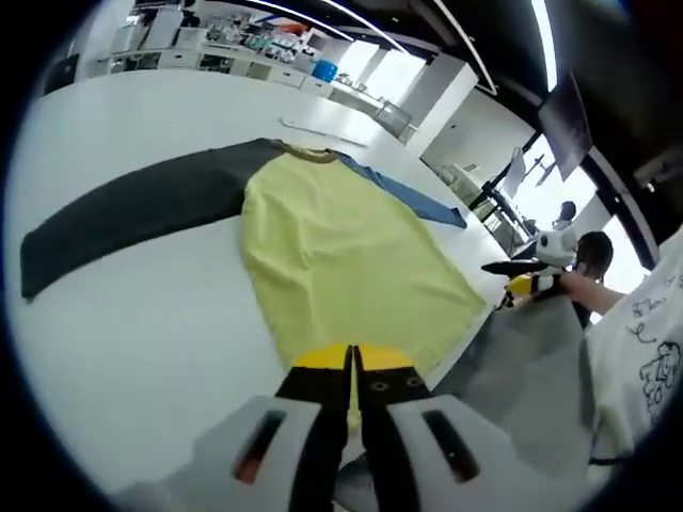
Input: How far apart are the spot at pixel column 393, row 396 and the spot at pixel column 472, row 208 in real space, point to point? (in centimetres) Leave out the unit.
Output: 121.4
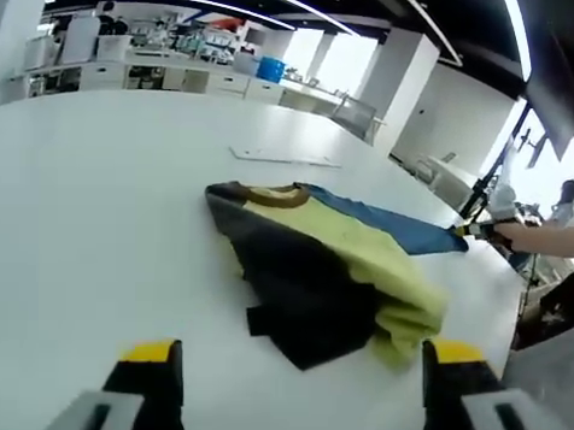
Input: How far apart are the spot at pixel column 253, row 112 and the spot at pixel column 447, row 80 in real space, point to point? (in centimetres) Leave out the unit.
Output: 536.5
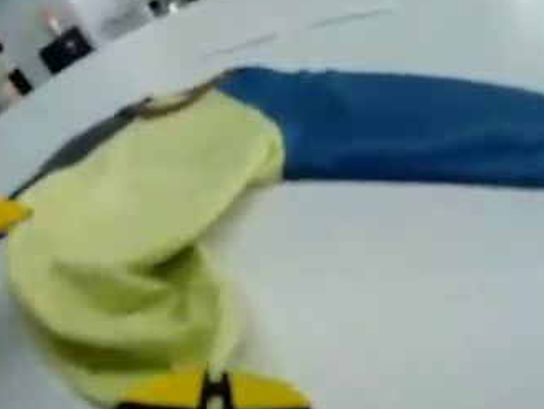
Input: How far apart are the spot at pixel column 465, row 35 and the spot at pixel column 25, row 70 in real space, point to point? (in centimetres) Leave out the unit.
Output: 348.3
